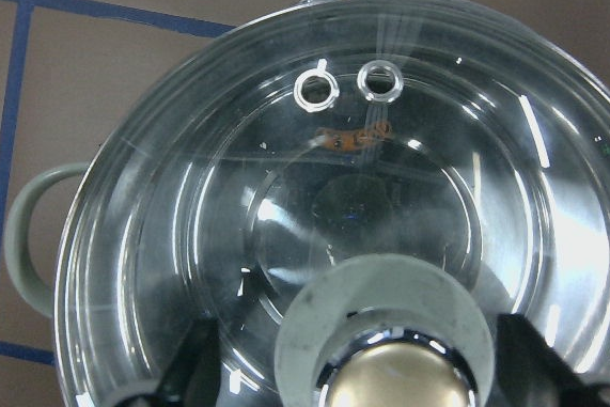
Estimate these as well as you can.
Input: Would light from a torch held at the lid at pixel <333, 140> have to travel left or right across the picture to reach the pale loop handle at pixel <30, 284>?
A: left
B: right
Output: A
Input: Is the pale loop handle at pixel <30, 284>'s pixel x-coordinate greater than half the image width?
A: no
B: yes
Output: A
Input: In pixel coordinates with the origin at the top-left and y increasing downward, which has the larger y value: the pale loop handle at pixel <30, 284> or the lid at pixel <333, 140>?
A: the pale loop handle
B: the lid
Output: A
